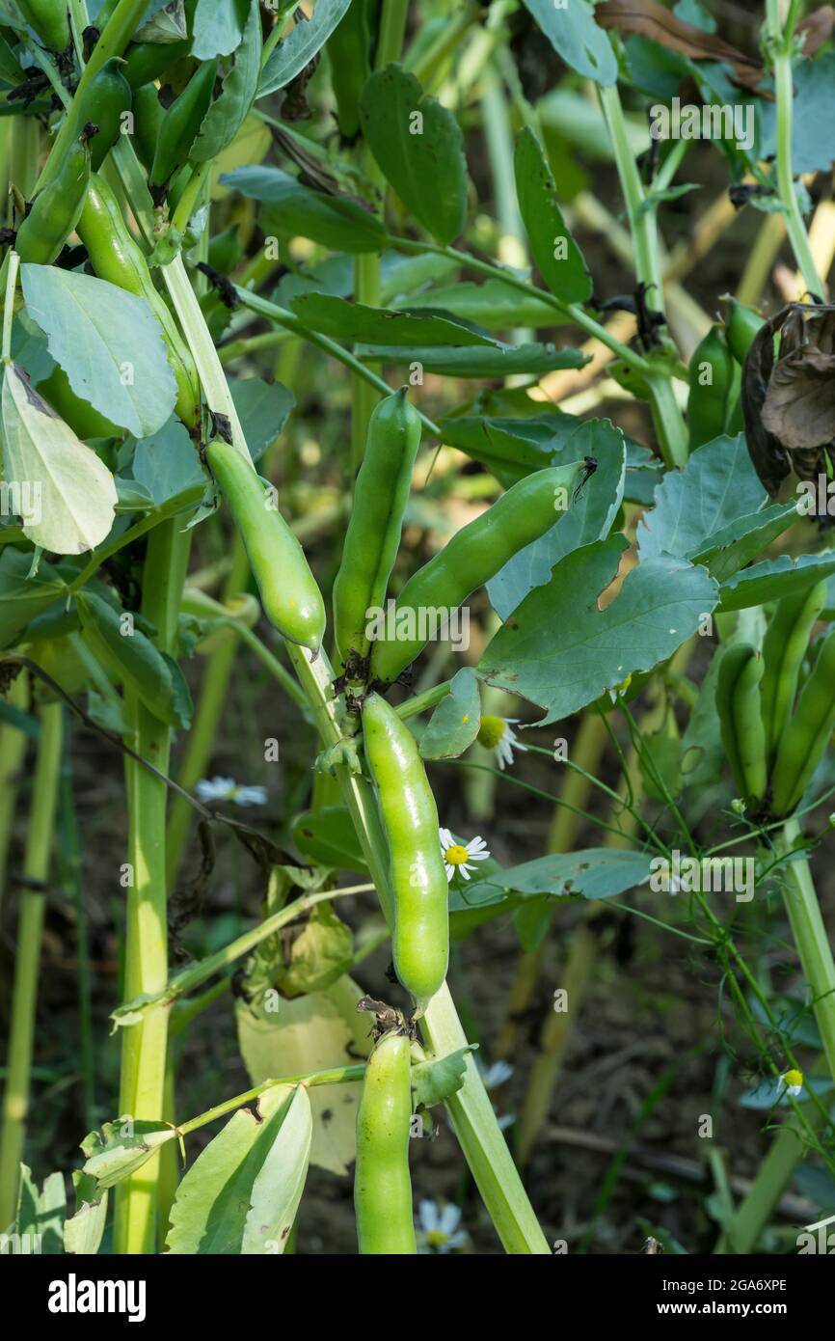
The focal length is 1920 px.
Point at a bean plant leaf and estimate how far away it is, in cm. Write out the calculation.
Pixel: (595, 629)
Opposite edges: (488, 680), (705, 573)
Size in pixels = √((705 - 488)² + (680 - 573)²) = 242 px
True size ≈ 7.1 cm
Distance from the camera = focal length × true size / size in pixels = 1920 × 7.1 / 242 = 56.3 cm
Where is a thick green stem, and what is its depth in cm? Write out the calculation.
Pixel: (148, 896)
Opposite edges: (137, 1250), (164, 526)
Size in pixels = √((164 - 137)² + (1250 - 526)²) = 725 px
True size ≈ 25.1 cm
Distance from the camera = focal length × true size / size in pixels = 1920 × 25.1 / 725 = 66.5 cm
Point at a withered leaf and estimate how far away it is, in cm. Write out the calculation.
Pixel: (753, 409)
Opposite edges: (760, 327), (772, 496)
Size in pixels = √((772 - 760)² + (496 - 327)²) = 169 px
True size ≈ 5.7 cm
Distance from the camera = focal length × true size / size in pixels = 1920 × 5.7 / 169 = 64.8 cm
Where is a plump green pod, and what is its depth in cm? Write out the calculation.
Pixel: (411, 852)
Opposite edges: (384, 698), (421, 1013)
Size in pixels = √((421 - 384)² + (1013 - 698)²) = 317 px
True size ≈ 8.8 cm
Distance from the camera = focal length × true size / size in pixels = 1920 × 8.8 / 317 = 53.3 cm
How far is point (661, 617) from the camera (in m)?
0.55
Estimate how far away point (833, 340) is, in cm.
65.1
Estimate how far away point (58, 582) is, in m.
0.64
